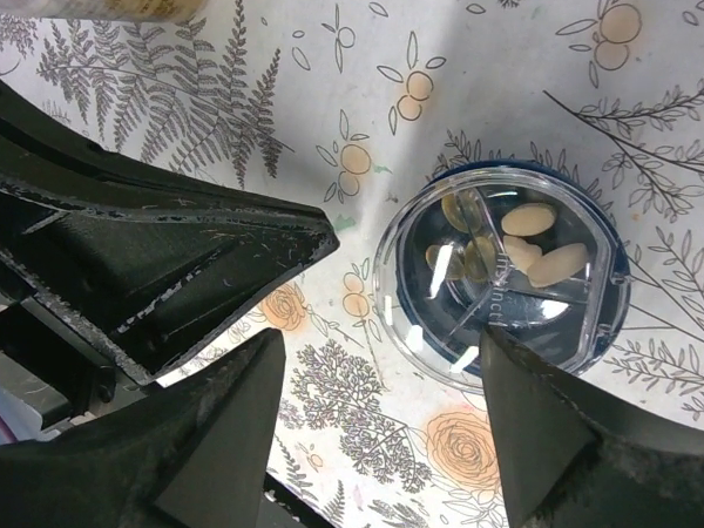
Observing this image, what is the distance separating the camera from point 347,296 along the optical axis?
215 mm

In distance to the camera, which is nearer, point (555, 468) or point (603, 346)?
point (555, 468)

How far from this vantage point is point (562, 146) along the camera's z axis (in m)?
0.15

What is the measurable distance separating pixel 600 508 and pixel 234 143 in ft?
0.64

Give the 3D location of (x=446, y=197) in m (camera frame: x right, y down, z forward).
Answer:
(0.030, -0.021, 0.159)

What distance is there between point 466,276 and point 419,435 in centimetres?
9.1

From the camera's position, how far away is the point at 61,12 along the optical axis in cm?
16.7

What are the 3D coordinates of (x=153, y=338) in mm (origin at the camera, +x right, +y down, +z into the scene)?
(-66, 25, 173)

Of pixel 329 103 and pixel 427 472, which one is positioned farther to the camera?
pixel 427 472

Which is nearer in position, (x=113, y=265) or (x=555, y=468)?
(x=555, y=468)

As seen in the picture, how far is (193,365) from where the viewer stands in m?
0.29

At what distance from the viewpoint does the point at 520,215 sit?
14.9 cm

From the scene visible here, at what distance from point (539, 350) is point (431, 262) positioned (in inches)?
1.80

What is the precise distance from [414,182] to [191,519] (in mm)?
130

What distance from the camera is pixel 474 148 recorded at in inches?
6.47

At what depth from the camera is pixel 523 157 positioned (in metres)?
0.16

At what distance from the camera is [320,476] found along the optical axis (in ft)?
0.88
